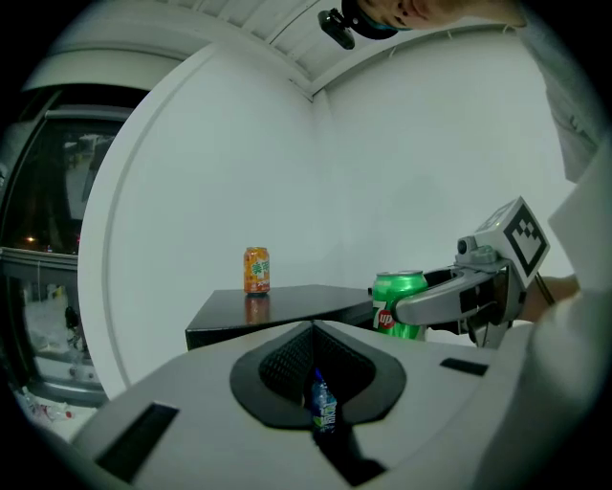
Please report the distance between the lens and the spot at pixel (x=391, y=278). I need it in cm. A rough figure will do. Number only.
13
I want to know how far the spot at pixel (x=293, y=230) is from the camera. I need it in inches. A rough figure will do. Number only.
28
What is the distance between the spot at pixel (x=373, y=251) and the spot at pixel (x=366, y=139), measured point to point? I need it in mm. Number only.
684
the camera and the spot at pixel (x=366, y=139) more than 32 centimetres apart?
Yes
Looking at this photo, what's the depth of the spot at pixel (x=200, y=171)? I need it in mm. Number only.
423
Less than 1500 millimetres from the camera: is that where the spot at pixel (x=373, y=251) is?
Yes
